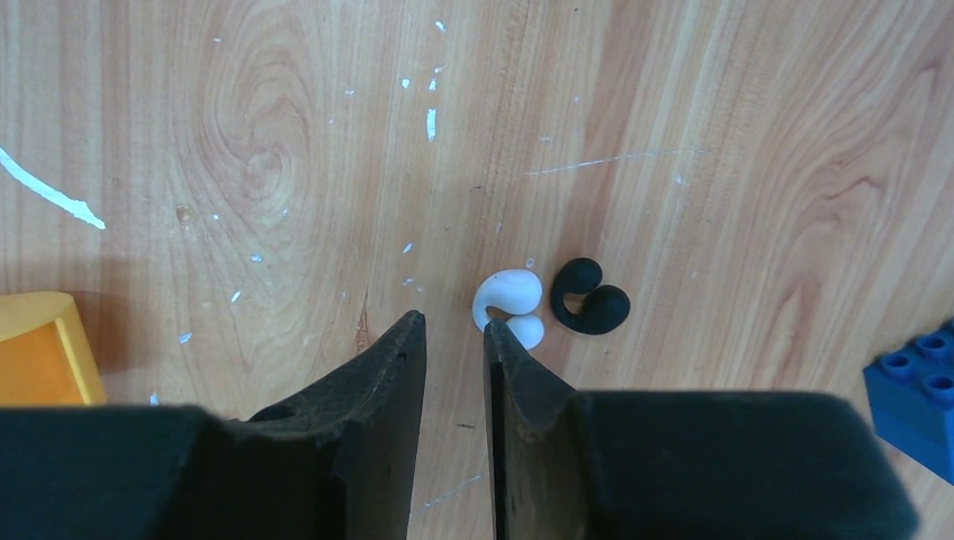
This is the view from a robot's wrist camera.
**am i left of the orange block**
Nope

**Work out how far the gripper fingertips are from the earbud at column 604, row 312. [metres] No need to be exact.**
~0.05 m

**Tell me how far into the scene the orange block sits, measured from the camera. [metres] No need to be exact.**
~0.12 m

